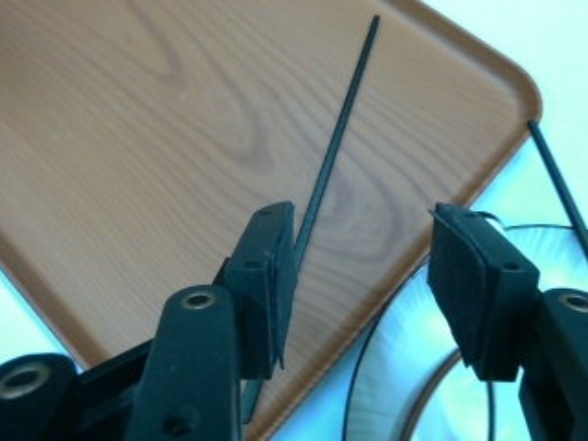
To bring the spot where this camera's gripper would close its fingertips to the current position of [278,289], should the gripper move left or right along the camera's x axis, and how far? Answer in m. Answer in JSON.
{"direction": "left", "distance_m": 0.022}

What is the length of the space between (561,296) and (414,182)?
0.14 meters

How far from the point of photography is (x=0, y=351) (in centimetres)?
18.1

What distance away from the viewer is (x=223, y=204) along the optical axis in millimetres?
203

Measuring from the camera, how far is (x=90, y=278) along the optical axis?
19.2 cm

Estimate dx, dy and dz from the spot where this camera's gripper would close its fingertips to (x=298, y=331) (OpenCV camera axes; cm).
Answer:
(-1.6, 4.3, 6.7)

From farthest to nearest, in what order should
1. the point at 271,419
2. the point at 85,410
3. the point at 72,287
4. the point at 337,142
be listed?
the point at 337,142
the point at 72,287
the point at 271,419
the point at 85,410

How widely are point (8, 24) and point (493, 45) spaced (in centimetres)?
29.6

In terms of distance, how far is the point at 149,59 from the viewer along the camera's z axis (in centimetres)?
24.1

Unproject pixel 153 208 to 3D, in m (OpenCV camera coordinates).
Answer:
(-0.069, -0.006, 0.204)

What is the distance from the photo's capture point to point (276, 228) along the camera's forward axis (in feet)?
0.30

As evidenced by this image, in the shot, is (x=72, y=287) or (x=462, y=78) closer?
(x=72, y=287)

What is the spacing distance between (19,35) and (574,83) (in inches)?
13.20

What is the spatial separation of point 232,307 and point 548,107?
0.784 feet

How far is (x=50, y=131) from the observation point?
0.732 feet

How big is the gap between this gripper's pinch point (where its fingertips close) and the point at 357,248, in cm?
8.2

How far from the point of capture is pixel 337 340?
6.88 inches

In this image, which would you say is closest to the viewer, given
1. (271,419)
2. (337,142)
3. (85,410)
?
(85,410)

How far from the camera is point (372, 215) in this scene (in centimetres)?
19.8

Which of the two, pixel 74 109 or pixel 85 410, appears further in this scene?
pixel 74 109

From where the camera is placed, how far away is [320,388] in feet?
0.56

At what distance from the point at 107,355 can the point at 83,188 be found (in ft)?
0.28

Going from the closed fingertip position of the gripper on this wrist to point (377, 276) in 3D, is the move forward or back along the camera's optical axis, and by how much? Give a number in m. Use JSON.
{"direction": "forward", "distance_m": 0.075}

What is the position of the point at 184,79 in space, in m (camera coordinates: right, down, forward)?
(-0.062, -0.081, 0.234)

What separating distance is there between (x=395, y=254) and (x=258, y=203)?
0.239 feet

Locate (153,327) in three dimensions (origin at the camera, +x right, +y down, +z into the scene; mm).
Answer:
(-62, 47, 182)
